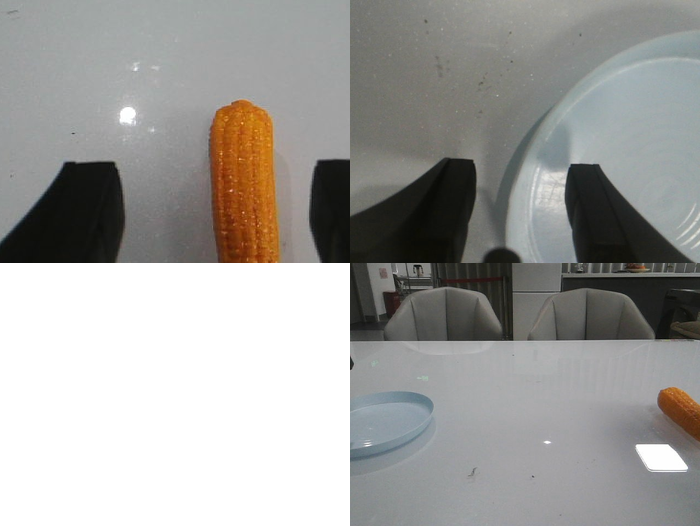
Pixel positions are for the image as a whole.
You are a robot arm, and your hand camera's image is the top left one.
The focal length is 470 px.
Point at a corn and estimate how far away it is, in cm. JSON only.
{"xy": [244, 200], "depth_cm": 30.0}
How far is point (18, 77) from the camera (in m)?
0.42
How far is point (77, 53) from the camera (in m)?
0.43
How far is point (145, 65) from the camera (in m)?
0.42
